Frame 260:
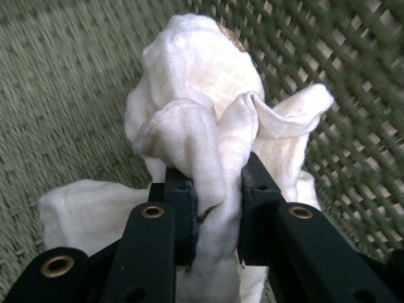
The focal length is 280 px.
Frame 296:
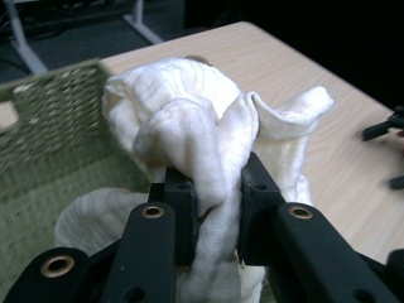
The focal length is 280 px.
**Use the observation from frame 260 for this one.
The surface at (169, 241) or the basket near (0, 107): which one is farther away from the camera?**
Between the surface at (169, 241) and the basket near (0, 107), the one lying at greater depth is the basket near (0, 107).

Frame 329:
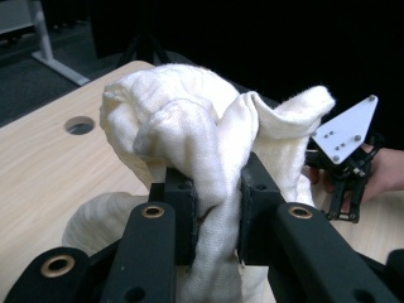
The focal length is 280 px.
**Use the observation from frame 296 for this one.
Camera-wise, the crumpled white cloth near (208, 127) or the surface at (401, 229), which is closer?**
Of the two, the crumpled white cloth near (208, 127) and the surface at (401, 229), the one nearest the camera is the crumpled white cloth near (208, 127).

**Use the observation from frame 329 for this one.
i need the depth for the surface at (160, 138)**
The surface at (160, 138) is at a depth of 8.7 cm.

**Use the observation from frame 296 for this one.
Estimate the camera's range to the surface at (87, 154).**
Relative to the camera, the surface at (87, 154) sits at a depth of 34.0 cm.

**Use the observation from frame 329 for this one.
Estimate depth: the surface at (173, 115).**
The surface at (173, 115) is at a depth of 8.7 cm.

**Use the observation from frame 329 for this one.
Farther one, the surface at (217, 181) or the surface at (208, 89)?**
For the surface at (217, 181) versus the surface at (208, 89), the deeper object is the surface at (208, 89).

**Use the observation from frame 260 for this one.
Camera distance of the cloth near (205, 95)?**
The z-distance from the camera to the cloth near (205, 95) is 10.6 cm.

